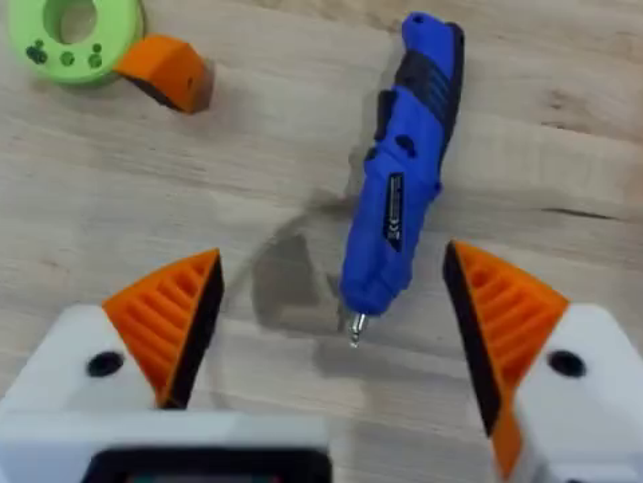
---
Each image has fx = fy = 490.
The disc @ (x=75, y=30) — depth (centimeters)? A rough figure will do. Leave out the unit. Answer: 35
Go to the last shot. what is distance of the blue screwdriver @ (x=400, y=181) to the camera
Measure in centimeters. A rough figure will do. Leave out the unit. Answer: 32
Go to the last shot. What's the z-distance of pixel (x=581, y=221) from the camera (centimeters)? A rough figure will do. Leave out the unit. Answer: 36
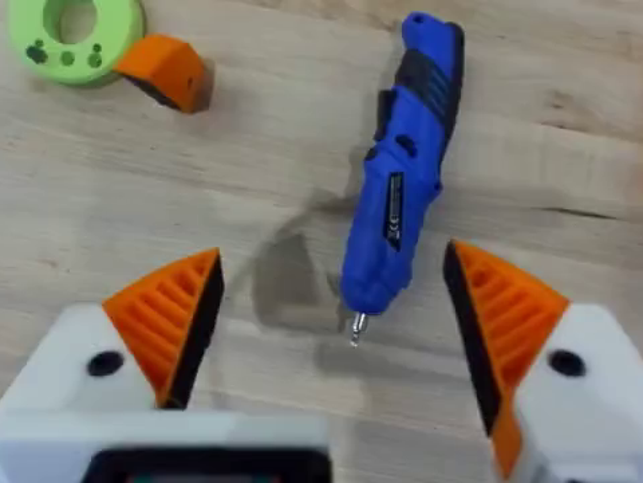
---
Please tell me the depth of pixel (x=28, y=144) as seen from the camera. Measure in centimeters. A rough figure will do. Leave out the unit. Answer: 36
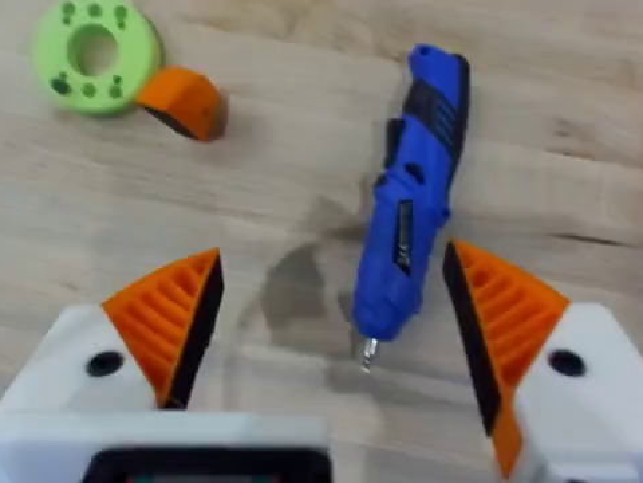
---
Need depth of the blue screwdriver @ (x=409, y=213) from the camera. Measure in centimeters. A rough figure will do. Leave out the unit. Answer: 32
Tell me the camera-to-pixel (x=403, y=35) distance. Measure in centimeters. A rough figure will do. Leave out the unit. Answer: 37
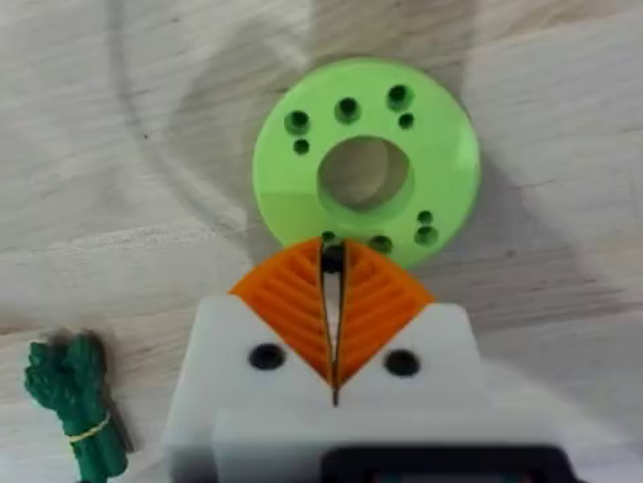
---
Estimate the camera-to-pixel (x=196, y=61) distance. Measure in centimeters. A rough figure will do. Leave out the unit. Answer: 19
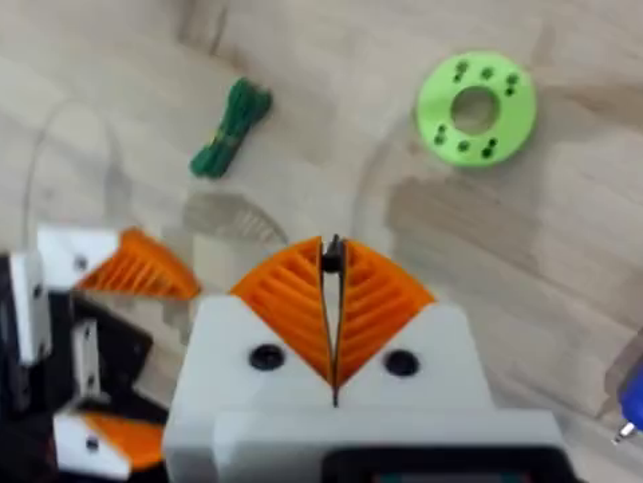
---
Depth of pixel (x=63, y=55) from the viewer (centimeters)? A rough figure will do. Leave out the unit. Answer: 47
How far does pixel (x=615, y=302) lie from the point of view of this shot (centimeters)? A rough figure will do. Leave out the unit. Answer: 41
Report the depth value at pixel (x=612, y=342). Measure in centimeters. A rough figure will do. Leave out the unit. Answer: 41
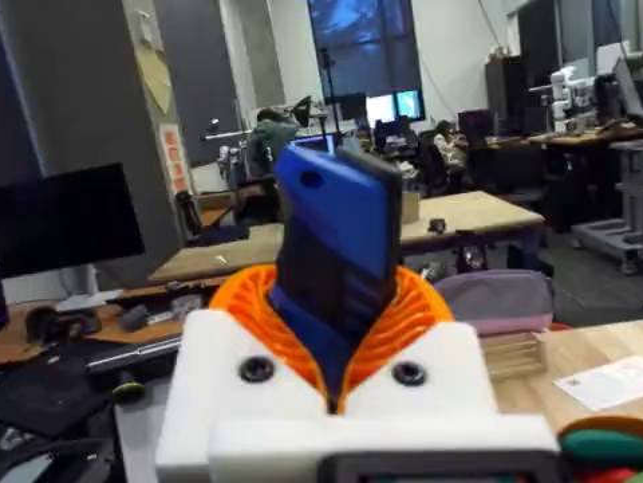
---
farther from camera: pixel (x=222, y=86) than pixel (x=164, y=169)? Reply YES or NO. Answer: YES.
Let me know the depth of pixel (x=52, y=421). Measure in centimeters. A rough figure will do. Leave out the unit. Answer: 84
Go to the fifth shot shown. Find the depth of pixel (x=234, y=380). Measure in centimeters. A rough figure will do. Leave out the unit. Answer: 12
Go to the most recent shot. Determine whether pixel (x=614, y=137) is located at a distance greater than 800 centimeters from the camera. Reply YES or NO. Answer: NO.
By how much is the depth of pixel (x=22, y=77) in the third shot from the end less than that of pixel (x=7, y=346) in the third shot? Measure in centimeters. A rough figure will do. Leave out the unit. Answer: 18
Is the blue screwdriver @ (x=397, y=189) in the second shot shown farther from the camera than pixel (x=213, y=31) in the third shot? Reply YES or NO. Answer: NO.
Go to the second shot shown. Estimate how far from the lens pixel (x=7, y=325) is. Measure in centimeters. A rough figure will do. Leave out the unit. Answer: 36
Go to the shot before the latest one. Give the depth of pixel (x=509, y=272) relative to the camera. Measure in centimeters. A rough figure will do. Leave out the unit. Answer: 42
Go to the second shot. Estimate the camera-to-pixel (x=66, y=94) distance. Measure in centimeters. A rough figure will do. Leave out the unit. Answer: 36
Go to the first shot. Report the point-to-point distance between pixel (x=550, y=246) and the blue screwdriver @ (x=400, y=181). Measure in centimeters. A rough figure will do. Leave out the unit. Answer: 13
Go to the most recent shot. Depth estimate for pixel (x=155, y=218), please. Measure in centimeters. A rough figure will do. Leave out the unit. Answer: 290
